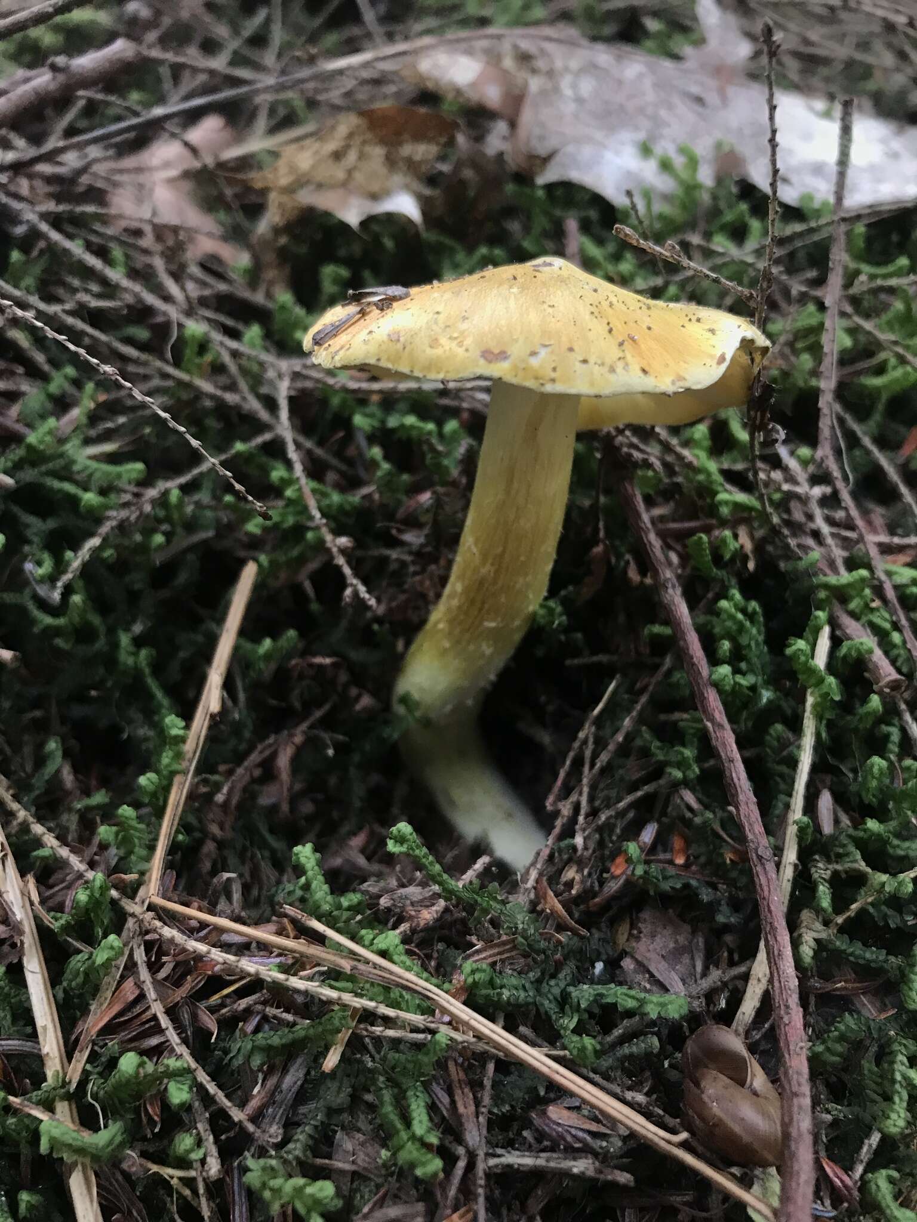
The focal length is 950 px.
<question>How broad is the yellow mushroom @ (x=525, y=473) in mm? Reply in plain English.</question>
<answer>63 millimeters</answer>
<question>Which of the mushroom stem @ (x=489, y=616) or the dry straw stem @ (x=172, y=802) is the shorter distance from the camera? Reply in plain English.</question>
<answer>The dry straw stem is nearer.</answer>
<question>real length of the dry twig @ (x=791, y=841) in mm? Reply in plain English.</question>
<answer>My estimate is 52 millimeters.</answer>
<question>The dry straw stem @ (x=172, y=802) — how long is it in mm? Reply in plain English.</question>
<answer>Somewhere around 79 millimeters.</answer>
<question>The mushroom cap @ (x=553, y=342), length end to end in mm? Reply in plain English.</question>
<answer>Probably 53 millimeters.</answer>
